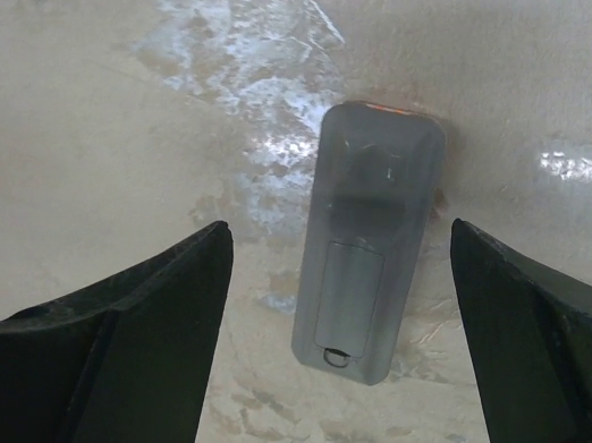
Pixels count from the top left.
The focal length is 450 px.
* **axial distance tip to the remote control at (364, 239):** 1.5 cm
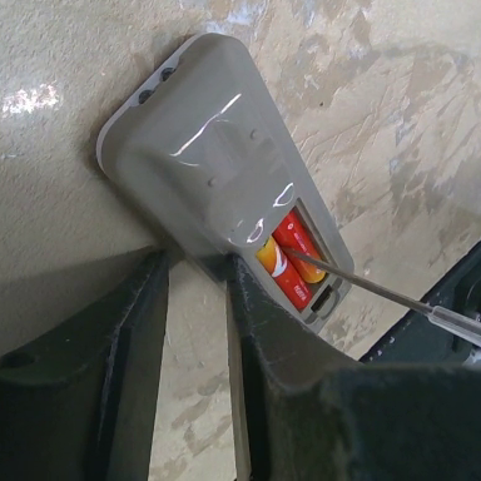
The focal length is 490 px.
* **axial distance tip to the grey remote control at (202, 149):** 0.8 cm
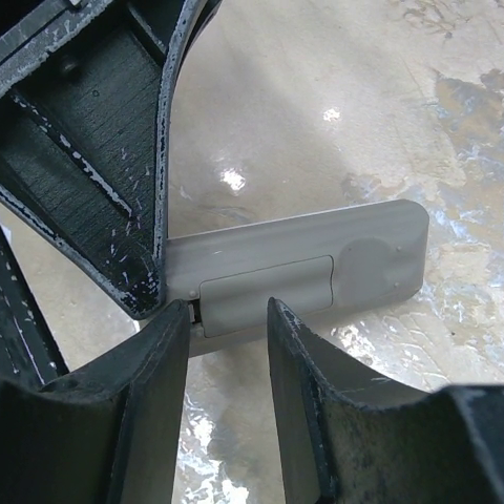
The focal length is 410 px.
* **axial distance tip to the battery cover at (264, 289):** 1.0 cm
